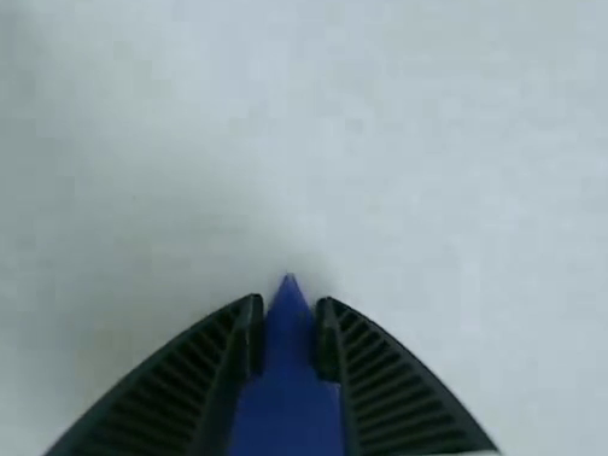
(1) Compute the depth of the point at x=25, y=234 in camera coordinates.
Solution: The z-distance from the camera to the point at x=25, y=234 is 116 mm.
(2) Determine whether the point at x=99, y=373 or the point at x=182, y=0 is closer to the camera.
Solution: In the depth comparison of the point at x=99, y=373 and the point at x=182, y=0, the closer one is the point at x=182, y=0.
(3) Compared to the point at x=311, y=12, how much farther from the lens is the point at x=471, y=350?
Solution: How much farther the point at x=471, y=350 is than the point at x=311, y=12 from the camera: 23 mm.
